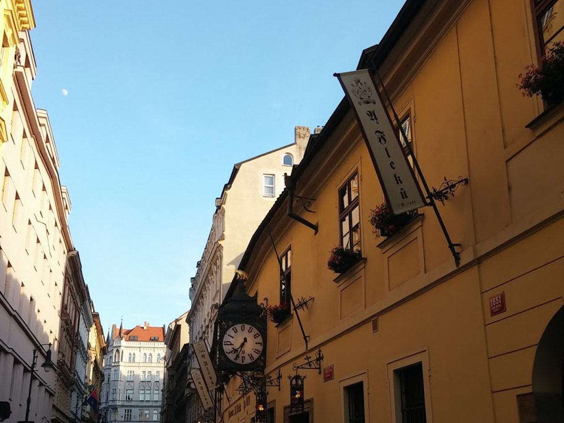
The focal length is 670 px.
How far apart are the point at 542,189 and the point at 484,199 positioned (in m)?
1.08

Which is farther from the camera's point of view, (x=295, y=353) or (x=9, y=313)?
(x=9, y=313)

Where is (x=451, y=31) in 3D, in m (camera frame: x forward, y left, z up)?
(8.63, -2.18, 2.32)

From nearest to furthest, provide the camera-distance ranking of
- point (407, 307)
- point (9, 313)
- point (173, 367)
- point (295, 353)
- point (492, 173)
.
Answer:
point (492, 173) → point (407, 307) → point (295, 353) → point (9, 313) → point (173, 367)

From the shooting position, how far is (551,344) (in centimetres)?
633

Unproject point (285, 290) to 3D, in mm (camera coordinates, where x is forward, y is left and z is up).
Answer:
(16469, -86, -1941)

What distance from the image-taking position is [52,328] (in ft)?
134

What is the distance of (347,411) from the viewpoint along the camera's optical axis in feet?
36.5

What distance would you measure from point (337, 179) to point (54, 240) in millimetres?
30613

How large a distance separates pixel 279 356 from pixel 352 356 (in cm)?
523

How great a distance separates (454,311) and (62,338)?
43169 millimetres

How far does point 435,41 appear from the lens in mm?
9016

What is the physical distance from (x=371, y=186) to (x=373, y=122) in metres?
2.77

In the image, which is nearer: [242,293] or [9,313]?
[242,293]

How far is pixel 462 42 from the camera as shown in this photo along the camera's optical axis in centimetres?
834

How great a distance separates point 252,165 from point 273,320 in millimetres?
23733

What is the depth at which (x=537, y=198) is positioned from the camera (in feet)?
21.2

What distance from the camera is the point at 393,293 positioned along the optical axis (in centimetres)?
955

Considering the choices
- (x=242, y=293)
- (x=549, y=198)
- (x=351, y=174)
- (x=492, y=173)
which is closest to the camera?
(x=549, y=198)

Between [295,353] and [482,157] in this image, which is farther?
[295,353]

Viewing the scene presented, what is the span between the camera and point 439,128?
28.8 feet

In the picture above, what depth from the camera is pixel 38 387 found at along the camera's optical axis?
3659cm

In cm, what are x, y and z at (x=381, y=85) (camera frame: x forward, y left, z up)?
(923, -137, 173)
